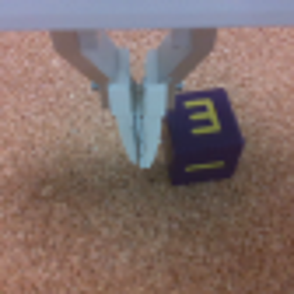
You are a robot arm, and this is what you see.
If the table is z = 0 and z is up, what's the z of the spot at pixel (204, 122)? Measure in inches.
about 1.4 inches
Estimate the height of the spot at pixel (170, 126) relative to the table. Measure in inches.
about 1.4 inches
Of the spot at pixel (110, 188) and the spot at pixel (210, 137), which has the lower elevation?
the spot at pixel (110, 188)
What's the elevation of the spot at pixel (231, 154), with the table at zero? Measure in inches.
about 1.1 inches
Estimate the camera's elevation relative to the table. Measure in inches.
about 7.0 inches
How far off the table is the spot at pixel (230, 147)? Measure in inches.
about 1.3 inches
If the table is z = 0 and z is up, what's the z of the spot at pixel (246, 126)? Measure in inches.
about 0.0 inches
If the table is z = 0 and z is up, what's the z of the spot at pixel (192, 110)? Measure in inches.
about 1.4 inches
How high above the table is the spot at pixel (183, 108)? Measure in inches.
about 1.4 inches
